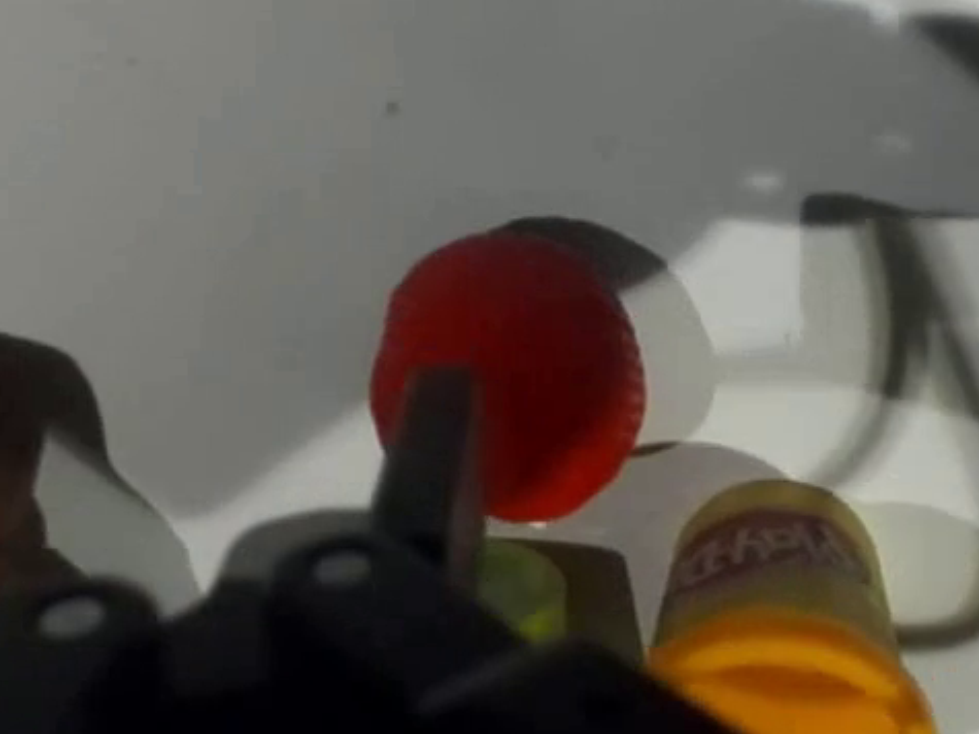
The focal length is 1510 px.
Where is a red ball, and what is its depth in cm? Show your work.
Location: (505, 308)
Edge pixels: (396, 291), (633, 449)
Apparent span = √((633 - 396)² + (449 - 291)²) = 285 px
Real span ≈ 4.4 cm
Distance from the camera = focal length × real span / apparent span = 1510 × 4.4 / 285 = 23.3 cm
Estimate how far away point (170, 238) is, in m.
0.267
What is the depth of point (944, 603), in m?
0.274
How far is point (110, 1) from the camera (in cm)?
25.2
